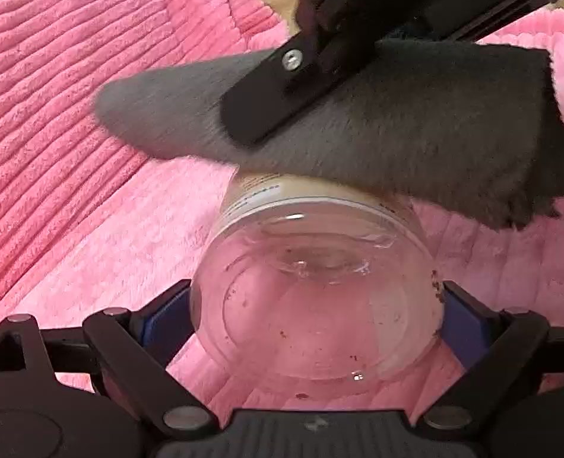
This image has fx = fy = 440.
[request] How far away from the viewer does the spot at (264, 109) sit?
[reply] approx. 12.7 centimetres
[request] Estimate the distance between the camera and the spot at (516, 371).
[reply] approx. 7.2 centimetres
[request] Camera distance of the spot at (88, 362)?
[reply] approx. 9.6 centimetres
